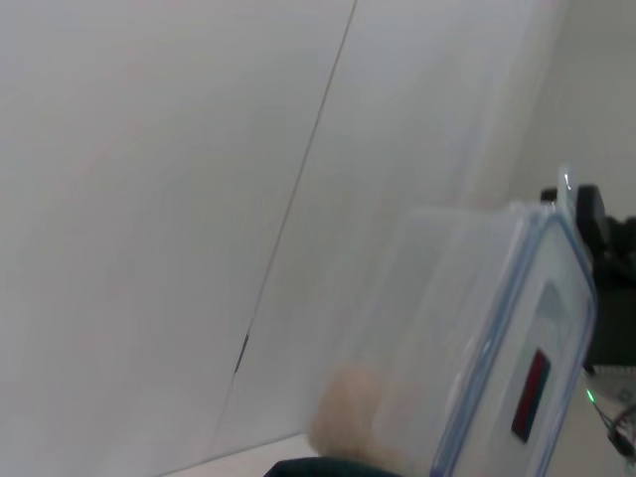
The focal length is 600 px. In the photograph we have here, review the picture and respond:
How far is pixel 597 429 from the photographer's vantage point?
153.2 cm

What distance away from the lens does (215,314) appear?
59.6 cm

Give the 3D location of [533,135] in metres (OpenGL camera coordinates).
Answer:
(0.609, 0.291, -1.677)

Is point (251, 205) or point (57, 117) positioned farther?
point (251, 205)

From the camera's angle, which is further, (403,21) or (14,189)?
(403,21)

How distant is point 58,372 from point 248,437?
13.52 inches

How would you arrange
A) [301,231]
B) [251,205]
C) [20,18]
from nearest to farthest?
[20,18] → [251,205] → [301,231]

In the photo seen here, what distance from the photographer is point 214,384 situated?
63.1cm

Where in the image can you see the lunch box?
(497, 369)

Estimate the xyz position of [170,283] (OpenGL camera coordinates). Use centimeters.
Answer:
(-12.2, -3.7, -52.4)

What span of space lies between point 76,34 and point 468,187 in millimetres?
1033

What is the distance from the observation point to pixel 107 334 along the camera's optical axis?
0.476 meters

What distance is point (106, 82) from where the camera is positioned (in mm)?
410

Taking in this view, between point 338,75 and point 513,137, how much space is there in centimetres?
100.7

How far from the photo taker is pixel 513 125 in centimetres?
149.9

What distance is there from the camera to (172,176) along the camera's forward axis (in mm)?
488

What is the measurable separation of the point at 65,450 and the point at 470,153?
0.978 metres

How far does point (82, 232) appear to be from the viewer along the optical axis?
1.399 feet
